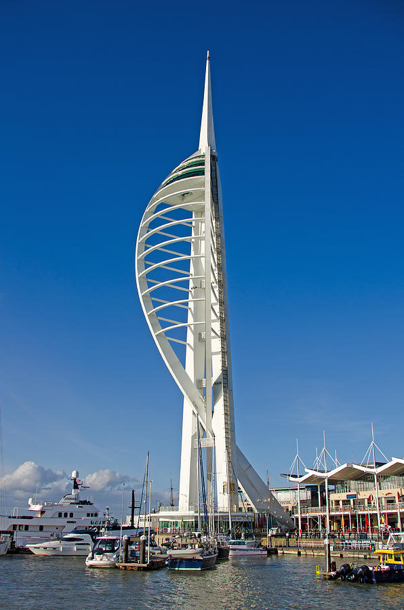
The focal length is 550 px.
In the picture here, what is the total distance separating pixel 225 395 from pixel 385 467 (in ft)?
60.4

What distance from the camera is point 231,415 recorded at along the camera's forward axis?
5144cm

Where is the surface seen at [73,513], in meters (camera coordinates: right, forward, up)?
(-12.92, 55.03, -20.96)

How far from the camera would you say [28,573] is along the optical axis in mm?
33625

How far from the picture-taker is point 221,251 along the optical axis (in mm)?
55812

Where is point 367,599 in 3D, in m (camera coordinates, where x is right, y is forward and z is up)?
(6.94, 23.02, -12.39)

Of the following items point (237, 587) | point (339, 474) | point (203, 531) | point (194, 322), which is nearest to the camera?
point (237, 587)

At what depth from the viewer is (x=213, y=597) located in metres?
23.1

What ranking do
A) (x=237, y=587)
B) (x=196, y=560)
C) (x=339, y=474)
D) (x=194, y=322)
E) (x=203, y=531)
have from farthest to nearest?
(x=339, y=474) > (x=194, y=322) > (x=203, y=531) > (x=196, y=560) > (x=237, y=587)

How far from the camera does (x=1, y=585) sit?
27.8m

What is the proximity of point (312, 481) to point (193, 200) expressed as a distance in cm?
3827

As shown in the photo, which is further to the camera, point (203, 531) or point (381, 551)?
point (203, 531)

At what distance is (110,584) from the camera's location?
27.7 metres

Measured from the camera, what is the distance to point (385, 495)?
5919 cm

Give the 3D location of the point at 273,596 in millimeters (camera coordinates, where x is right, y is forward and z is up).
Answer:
(3085, 23609, -12589)

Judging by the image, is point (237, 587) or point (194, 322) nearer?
point (237, 587)

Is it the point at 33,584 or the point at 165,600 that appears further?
the point at 33,584

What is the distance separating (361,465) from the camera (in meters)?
61.6

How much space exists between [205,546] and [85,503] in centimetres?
2593

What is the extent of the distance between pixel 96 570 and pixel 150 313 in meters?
23.5

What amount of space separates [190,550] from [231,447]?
18.8 metres

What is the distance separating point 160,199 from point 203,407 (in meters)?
21.1

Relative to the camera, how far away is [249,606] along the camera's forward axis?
70.0 feet
